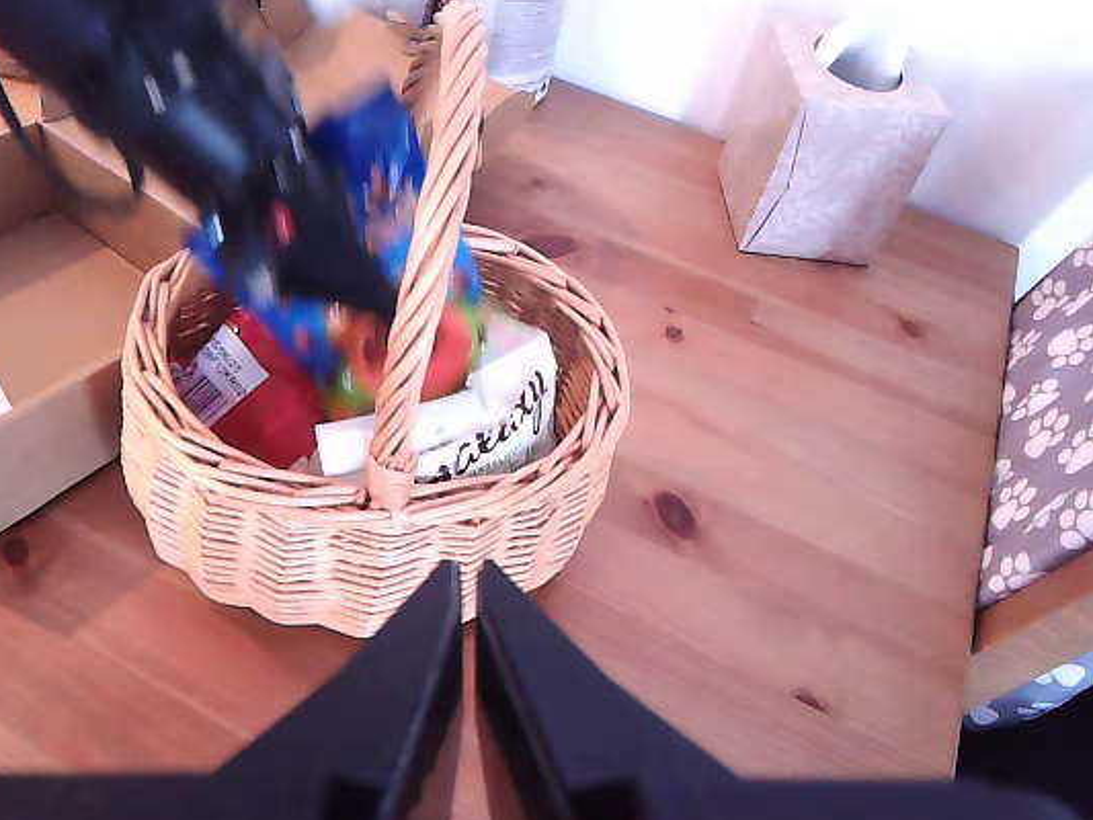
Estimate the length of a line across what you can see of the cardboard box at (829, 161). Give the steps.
Actual size ~ 14.3 cm
Opposite edges: (733, 113), (905, 199)
Size in the image = sqrt((905 - 733)**2 + (199 - 113)**2) = 192 px
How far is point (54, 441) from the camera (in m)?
0.426
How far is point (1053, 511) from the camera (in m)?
0.477
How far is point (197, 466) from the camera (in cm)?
33.8
